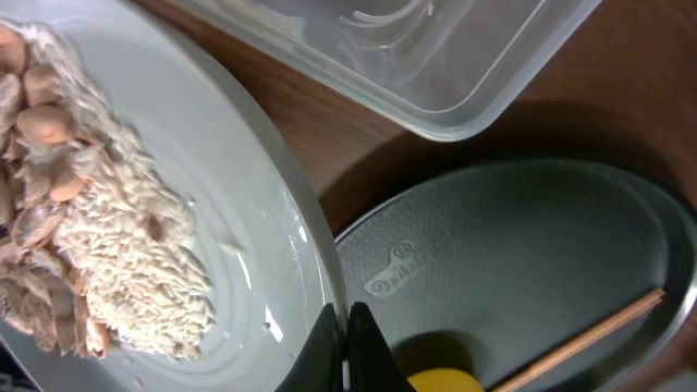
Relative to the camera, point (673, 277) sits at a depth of 12.1 inches.
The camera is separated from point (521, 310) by 12.7 inches.
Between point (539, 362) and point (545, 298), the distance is 3.8 inches.
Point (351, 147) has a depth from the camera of 9.2 inches.
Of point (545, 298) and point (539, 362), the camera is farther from point (539, 362).
